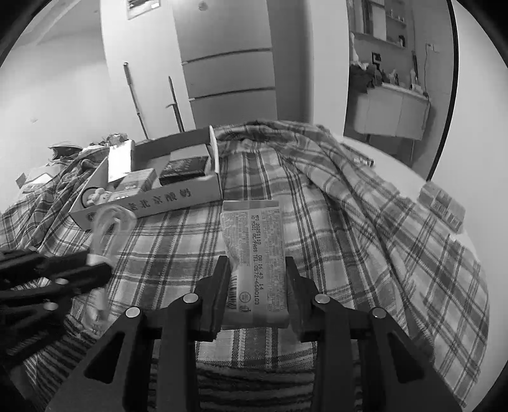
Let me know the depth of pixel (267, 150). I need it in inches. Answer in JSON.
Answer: {"result_in": 12.8}
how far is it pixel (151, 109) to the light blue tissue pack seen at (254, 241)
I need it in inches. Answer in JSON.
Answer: {"result_in": 73.8}
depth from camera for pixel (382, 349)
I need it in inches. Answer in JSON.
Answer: {"result_in": 1.7}
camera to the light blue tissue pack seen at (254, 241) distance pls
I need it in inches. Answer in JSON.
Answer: {"result_in": 4.3}
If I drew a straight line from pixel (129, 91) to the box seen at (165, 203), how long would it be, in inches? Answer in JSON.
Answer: {"result_in": 72.1}
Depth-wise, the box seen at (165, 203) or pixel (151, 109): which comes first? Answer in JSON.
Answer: {"result": "box seen at (165, 203)"}
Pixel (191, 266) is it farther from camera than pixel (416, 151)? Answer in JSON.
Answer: {"result": false}
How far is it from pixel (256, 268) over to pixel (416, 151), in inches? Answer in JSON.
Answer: {"result_in": 85.4}
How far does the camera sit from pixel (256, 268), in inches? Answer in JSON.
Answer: {"result_in": 3.9}
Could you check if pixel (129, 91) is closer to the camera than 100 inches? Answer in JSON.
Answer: {"result": true}
